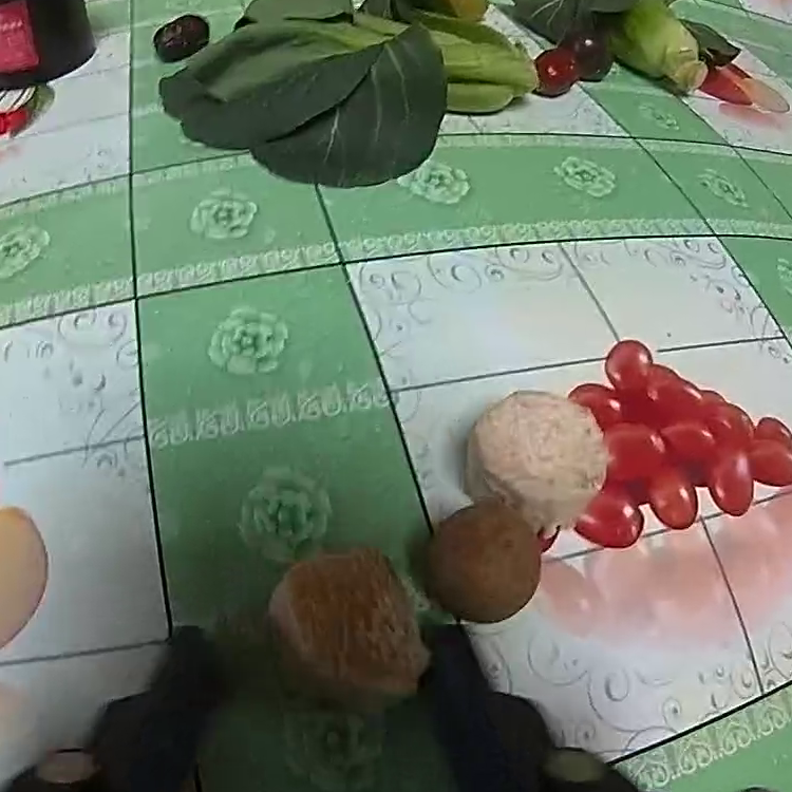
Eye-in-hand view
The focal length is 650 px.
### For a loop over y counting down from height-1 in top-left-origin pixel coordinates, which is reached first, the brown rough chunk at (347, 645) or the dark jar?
the brown rough chunk

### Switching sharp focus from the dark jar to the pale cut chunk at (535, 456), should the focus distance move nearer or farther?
nearer

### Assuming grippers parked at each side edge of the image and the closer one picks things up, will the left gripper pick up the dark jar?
yes

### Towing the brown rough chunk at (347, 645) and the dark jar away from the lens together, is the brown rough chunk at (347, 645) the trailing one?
yes

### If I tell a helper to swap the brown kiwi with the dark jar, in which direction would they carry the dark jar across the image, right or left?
right

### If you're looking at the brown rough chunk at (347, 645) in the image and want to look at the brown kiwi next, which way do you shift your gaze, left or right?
right

